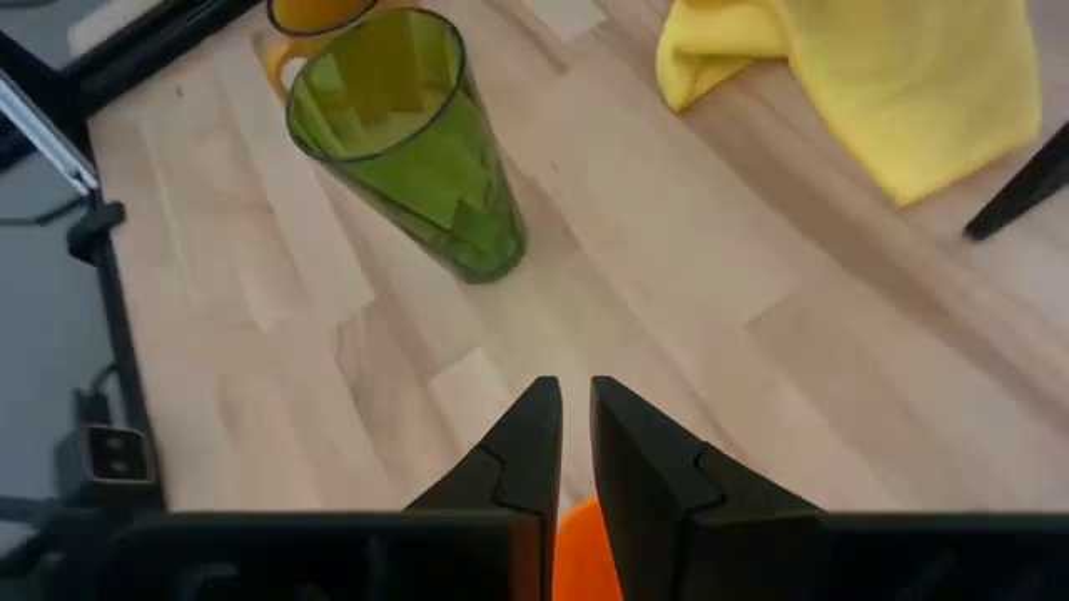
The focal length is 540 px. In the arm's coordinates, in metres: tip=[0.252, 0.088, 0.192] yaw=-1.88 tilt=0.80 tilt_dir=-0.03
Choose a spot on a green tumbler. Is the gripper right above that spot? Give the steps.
Green tumbler: pixel (388, 122)
Spot straight below the gripper: (654, 482)
Error right in the picture ≈ -0.124 m
Error up in the picture ≈ 0.186 m
Picture right, in the arm's axes = (cos(yaw), sin(yaw)) = (cos(-1.88), sin(-1.88)) = (-0.304, -0.953)
Picture up, in the arm's axes = (-sin(yaw), cos(yaw)) = (0.953, -0.304)
Move = error right * picture right + error up * picture up = -0.124 * (-0.304, -0.953) + 0.186 * (0.953, -0.304) = (0.215, 0.062) m
Target = tip + move = (0.252, 0.088) + (0.215, 0.062) = (0.467, 0.150) m
Length of the move = sqrt(0.215^2 + 0.062^2) = 0.224 m
Lined up (within 0.02 m)? 0.224 >= 0.02, so no
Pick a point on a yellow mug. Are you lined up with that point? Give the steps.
Yellow mug: pixel (303, 24)
Spot straight below the gripper: (654, 482)
Error right in the picture ≈ -0.217 m
Error up in the picture ≈ 0.314 m
Picture right, in the arm's axes = (cos(yaw), sin(yaw)) = (cos(-1.88), sin(-1.88)) = (-0.304, -0.953)
Picture up, in the arm's axes = (-sin(yaw), cos(yaw)) = (0.953, -0.304)
Move = error right * picture right + error up * picture up = -0.217 * (-0.304, -0.953) + 0.314 * (0.953, -0.304) = (0.365, 0.111) m
Target = tip + move = (0.252, 0.088) + (0.365, 0.111) = (0.617, 0.199) m
Length of the move = sqrt(0.365^2 + 0.111^2) = 0.382 m
Lined up (within 0.02 m)? 0.382 >= 0.02, so no
